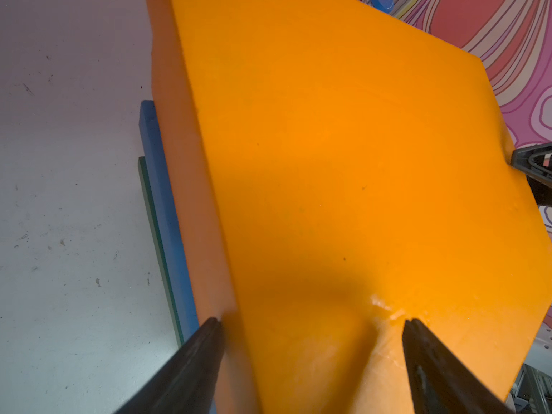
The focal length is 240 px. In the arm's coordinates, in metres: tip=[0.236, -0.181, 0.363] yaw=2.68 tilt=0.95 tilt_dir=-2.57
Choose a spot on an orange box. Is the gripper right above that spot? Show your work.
Orange box: pixel (356, 205)
Where the gripper would land: (309, 331)
Error right in the image ≈ 0.016 m
Error up in the image ≈ 0.048 m
Image right, in the arm's axes = (cos(yaw), sin(yaw)) = (cos(2.68), sin(2.68)) = (-0.895, 0.445)
Image up, in the arm's axes = (-sin(yaw), cos(yaw)) = (-0.445, -0.895)
Move = error right × image right + error up × image up = 0.016 × (-0.895, 0.445) + 0.048 × (-0.445, -0.895) = (-0.036, -0.036) m
New position = tip + move = (0.236, -0.181) + (-0.036, -0.036) = (0.200, -0.217) m
Length of the move = √((-0.036)² + (-0.036)²) = 0.051 m
Lined up (within 0.02 m)? 0.051 ≥ 0.02, so no
